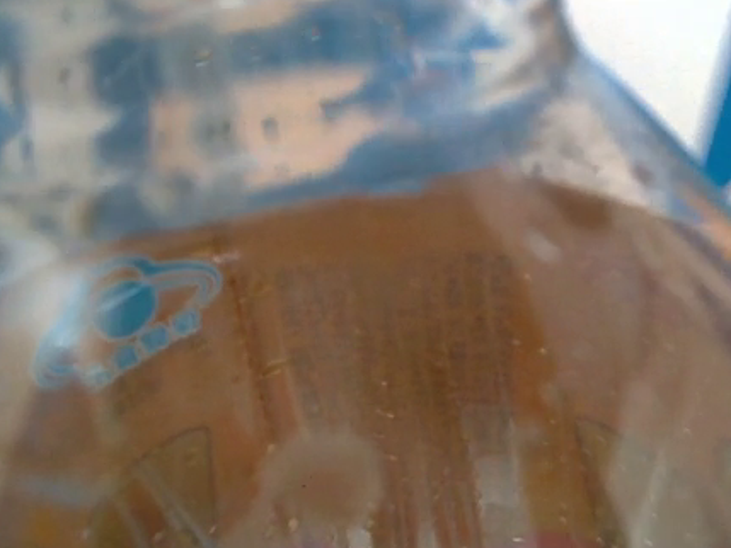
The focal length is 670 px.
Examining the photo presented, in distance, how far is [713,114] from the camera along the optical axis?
43.6 centimetres

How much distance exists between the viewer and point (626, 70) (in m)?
0.438

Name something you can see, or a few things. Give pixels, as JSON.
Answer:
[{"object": "amber-label bottle", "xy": [394, 356]}]

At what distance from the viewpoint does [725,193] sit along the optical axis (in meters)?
0.456

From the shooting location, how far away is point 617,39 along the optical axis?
43.0 centimetres

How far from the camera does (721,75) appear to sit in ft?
1.386

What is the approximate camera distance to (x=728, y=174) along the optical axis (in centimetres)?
45.1

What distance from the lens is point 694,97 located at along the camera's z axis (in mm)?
434
